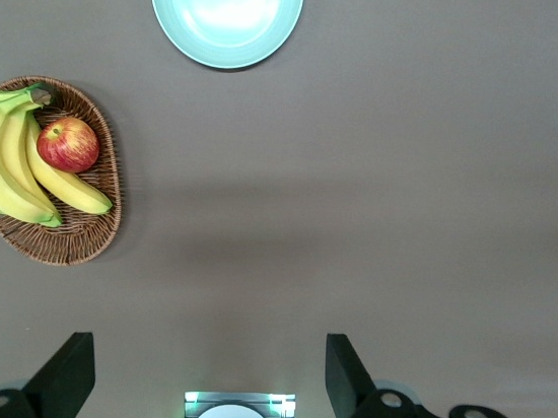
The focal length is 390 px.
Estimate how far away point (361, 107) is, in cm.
55.5
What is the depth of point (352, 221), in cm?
59.9
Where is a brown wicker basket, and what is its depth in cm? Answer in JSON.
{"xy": [83, 236], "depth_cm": 60.5}
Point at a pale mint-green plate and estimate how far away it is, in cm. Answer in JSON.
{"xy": [227, 1], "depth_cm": 52.1}
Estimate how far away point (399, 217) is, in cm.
59.5
